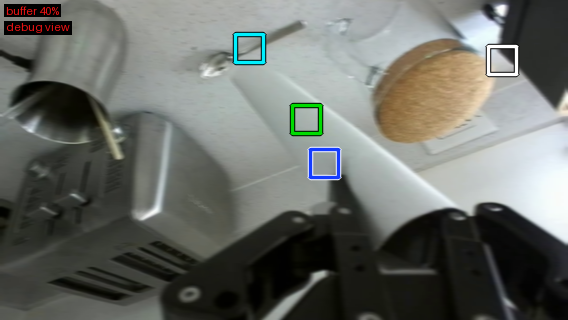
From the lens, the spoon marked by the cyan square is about 18 inches away.
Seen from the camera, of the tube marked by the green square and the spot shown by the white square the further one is the spot shown by the white square.
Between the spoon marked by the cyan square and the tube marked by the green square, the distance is 12 inches.
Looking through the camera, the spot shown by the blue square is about 7 inches away.
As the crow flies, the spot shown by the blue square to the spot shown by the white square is 22 inches.
